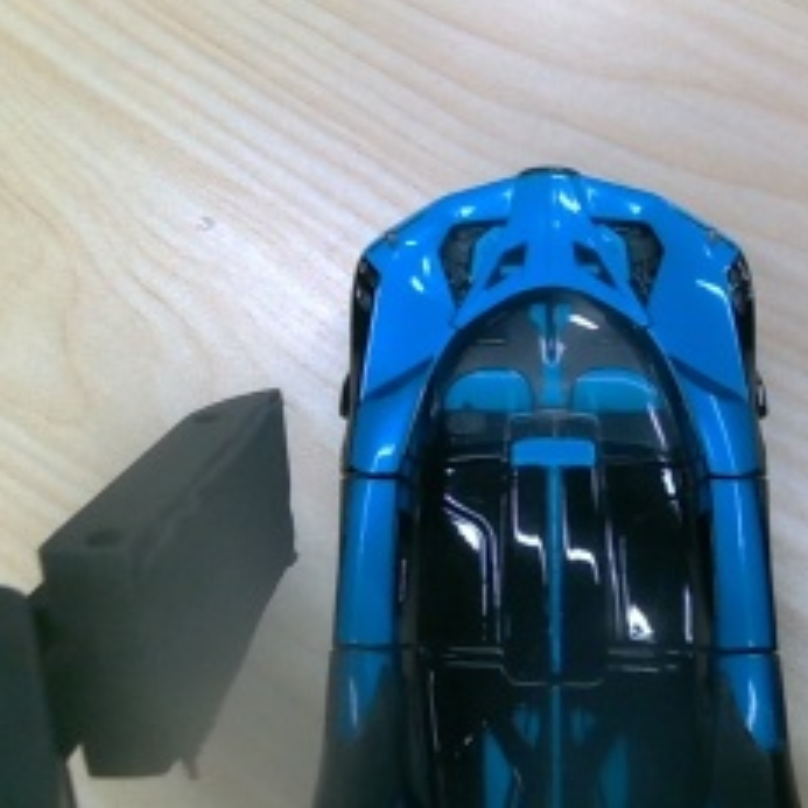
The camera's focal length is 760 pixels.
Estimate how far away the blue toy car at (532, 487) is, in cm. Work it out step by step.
Actual size ≈ 5.0 cm
Opposite edges: (344, 487), (764, 487)
Apparent size = 764 - 344 = 420 px
Distance from the camera = focal length × actual size / apparent size = 760 × 5.0 / 420 = 9.0 cm
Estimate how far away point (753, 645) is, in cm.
8.5
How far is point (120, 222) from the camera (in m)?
0.165
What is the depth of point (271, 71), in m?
0.178
